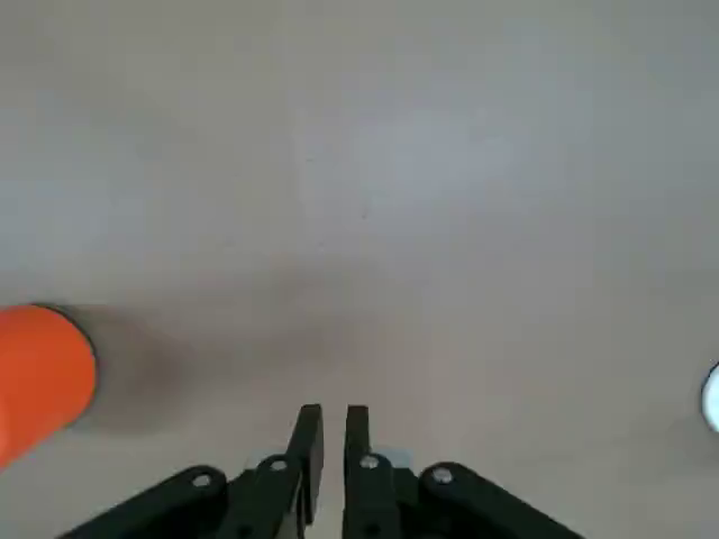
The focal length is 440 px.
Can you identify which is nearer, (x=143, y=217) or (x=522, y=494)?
(x=143, y=217)

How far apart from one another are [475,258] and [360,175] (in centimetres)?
19.0

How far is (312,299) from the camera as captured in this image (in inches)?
23.46

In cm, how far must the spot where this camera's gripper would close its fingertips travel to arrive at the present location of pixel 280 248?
45.0

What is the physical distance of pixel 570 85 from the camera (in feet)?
1.81

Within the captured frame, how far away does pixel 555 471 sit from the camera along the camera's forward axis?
633mm

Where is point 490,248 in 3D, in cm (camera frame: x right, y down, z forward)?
(17.4, -3.1, 58.4)

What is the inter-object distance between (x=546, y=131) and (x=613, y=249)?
7.23 inches

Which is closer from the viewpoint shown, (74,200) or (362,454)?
(362,454)

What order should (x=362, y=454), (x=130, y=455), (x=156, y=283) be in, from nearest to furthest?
(x=362, y=454), (x=156, y=283), (x=130, y=455)

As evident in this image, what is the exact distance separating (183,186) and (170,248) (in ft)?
0.28

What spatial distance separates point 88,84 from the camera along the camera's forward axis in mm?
554

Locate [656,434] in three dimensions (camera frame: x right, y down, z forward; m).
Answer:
(0.427, 0.235, 0.623)

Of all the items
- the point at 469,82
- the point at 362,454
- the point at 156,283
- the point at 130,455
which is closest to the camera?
the point at 362,454

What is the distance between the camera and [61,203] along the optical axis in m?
0.58

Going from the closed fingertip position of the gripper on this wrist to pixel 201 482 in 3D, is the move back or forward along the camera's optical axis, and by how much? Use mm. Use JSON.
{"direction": "back", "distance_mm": 51}

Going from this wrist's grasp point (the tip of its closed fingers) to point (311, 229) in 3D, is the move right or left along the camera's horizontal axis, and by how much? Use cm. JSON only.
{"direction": "left", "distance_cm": 5.7}

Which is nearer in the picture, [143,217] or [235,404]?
[143,217]

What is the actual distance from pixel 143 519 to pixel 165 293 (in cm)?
55.3

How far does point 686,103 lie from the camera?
554 mm

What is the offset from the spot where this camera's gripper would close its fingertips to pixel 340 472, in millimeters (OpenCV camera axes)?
(-21, 240, 480)

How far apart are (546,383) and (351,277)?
31.4 cm

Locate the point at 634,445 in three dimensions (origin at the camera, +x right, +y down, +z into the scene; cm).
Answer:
(39.6, 25.2, 62.6)

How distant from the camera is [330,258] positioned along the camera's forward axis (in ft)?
1.93

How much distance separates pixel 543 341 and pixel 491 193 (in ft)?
0.72

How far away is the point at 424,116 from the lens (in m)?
0.56

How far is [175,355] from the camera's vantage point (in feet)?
2.00
